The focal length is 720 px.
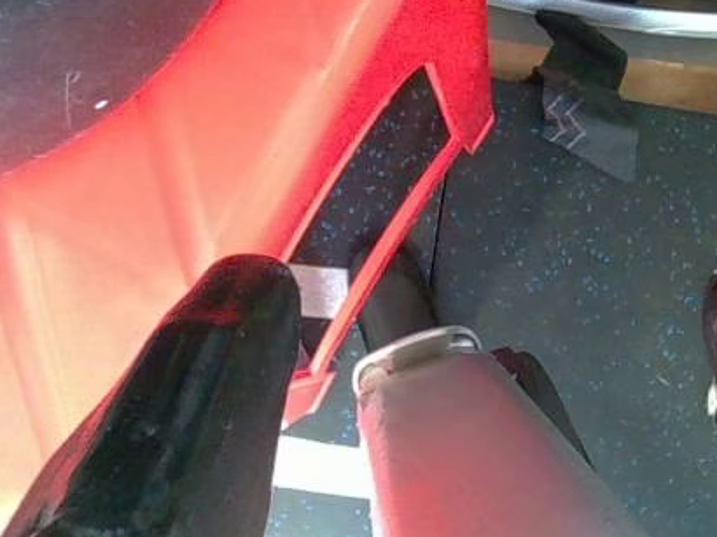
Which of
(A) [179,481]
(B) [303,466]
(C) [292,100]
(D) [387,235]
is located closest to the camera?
(A) [179,481]

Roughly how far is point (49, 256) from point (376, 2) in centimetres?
11.9

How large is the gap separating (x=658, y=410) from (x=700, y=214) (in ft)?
0.634

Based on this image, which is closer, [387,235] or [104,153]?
[104,153]

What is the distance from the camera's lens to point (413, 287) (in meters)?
0.644

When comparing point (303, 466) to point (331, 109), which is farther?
point (303, 466)

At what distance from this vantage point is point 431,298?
26.03 inches

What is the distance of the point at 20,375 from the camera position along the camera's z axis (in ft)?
0.703

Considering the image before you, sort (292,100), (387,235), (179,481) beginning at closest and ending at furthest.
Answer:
(179,481) < (292,100) < (387,235)

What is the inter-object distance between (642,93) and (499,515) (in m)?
0.621

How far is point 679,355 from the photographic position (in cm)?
66.1

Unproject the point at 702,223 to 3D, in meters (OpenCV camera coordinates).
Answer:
(0.326, -0.043, 0.644)

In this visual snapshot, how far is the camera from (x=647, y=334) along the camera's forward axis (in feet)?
2.164

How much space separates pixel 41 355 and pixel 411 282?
454 millimetres

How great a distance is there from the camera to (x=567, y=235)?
25.66 inches

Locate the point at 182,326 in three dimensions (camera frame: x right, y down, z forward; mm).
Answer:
(-18, 6, 77)

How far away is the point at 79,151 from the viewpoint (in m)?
0.210

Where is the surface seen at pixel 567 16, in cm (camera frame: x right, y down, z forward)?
(20.7, -25.1, 67.7)

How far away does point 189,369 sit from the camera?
71mm

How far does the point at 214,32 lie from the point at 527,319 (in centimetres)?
51.1

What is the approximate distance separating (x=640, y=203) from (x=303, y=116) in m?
0.518

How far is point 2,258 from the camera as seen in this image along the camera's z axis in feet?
0.697

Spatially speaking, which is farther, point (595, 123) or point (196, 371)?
point (595, 123)
